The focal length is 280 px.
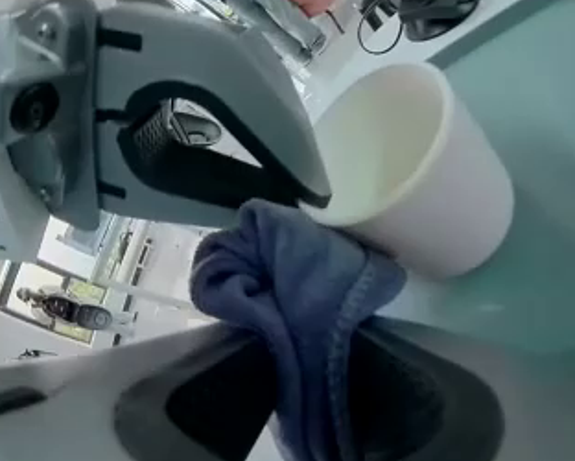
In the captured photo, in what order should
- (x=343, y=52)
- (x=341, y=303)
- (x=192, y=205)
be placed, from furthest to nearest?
1. (x=343, y=52)
2. (x=192, y=205)
3. (x=341, y=303)

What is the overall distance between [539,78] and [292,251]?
0.646 feet

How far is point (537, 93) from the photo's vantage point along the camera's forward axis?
0.12 meters

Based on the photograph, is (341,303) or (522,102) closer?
(341,303)

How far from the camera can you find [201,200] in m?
0.12

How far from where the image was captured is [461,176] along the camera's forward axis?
85 mm

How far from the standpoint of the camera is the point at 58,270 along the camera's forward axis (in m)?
3.33

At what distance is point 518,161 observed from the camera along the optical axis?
12.9 centimetres

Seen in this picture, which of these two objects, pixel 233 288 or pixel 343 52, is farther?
pixel 343 52

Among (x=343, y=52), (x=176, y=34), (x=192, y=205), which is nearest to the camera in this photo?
(x=176, y=34)

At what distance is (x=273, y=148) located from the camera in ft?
0.33

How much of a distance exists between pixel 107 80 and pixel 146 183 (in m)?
0.04

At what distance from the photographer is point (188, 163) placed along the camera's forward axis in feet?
0.40

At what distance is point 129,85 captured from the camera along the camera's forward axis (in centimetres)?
8.0

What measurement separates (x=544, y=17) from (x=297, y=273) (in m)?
0.26

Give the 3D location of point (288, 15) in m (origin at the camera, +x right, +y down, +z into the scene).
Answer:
(-0.015, -1.613, 1.708)

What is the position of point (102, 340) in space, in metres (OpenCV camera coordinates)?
(-2.431, 1.526, 3.339)

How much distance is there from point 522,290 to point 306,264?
0.357ft

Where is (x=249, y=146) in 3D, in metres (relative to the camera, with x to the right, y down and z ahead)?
(-0.014, -0.031, 0.100)

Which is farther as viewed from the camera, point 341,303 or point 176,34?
point 341,303

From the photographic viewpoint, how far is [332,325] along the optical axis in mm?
94

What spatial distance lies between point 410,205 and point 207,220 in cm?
8.7

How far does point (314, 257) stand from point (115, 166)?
0.09 m
